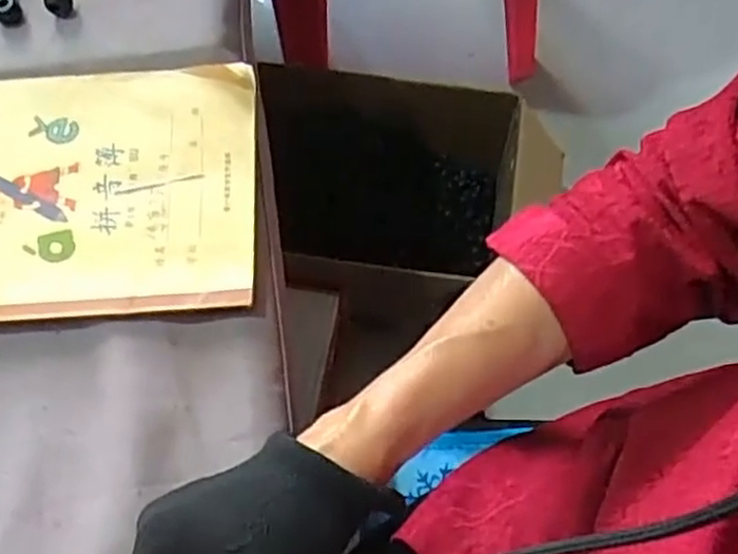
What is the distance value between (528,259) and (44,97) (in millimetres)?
284

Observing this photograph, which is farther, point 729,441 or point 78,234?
point 78,234

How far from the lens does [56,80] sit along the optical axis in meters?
0.43

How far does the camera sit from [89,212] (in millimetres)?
400

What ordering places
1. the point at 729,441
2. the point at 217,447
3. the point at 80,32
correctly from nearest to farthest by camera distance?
the point at 729,441 → the point at 217,447 → the point at 80,32

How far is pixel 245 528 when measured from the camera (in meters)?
0.27

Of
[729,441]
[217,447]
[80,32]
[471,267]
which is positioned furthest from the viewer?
[471,267]

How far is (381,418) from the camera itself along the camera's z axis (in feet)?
1.00

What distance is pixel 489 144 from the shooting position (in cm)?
93.2

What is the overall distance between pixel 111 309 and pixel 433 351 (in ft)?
0.54

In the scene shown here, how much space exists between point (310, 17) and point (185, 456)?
661mm

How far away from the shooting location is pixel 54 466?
1.155 feet

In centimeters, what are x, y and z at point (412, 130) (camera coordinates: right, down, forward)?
(5.2, -17.6, 91.8)

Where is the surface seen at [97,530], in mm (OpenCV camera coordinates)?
(-122, 114, 338)

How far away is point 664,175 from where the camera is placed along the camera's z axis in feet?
1.15

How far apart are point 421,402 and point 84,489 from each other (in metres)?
0.16

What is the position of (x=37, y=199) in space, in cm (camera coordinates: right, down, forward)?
(-17.7, -4.1, 40.3)

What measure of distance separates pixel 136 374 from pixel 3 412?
2.60 inches

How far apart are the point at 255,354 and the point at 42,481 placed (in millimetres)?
114

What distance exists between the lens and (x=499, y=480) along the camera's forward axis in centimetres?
41.6

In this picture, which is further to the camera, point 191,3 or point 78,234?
point 191,3

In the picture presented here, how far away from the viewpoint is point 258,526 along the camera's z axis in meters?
0.27

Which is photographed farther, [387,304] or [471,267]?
[471,267]
